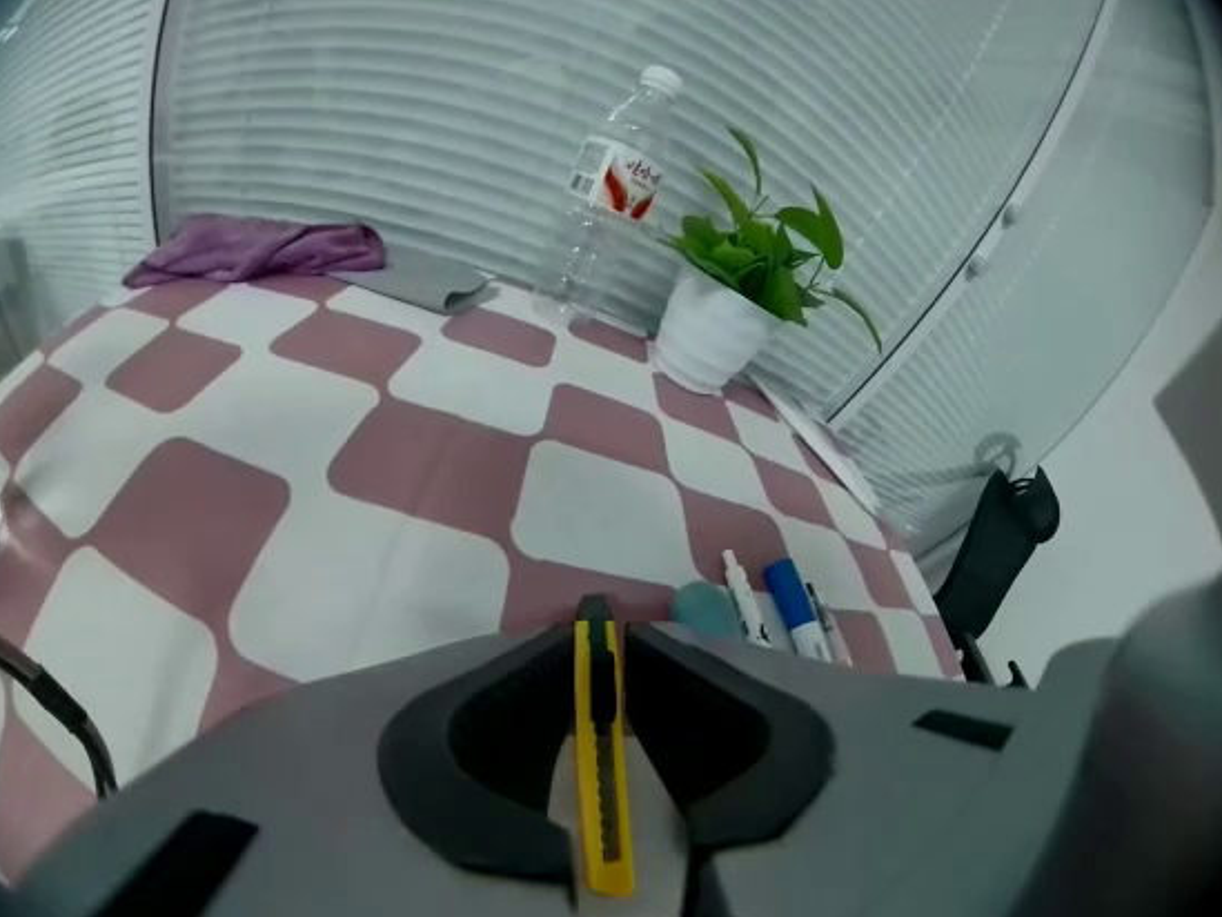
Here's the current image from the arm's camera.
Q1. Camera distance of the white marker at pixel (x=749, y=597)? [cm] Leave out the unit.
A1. 15.3

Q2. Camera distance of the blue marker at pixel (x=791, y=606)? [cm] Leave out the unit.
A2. 15.8

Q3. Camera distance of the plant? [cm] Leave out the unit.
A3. 21.2

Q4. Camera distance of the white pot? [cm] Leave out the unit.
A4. 26.2

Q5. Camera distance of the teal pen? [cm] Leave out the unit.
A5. 13.0

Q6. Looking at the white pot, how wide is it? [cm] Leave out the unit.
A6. 8.5

